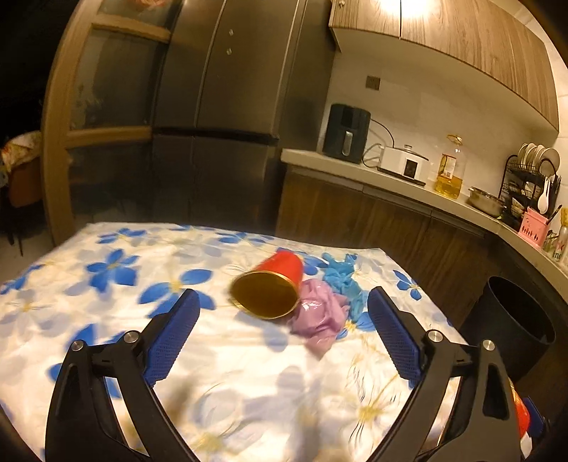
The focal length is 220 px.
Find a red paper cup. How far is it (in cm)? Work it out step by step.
Location: (273, 281)
Edges: (257, 265), (288, 315)
Apparent size = √((288 - 257)² + (315 - 265)²) = 59 px
Actual size ≈ 6.3 cm
Depth = focal length × actual size / apparent size = 220 × 6.3 / 59 = 23.5 cm
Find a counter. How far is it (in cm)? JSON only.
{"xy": [391, 178], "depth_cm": 71.3}
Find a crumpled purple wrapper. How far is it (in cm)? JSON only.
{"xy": [320, 318], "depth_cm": 21.2}
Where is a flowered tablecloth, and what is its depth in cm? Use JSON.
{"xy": [107, 281], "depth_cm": 21.1}
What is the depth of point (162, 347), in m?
0.065
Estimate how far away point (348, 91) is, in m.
1.117
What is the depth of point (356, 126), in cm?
98.8
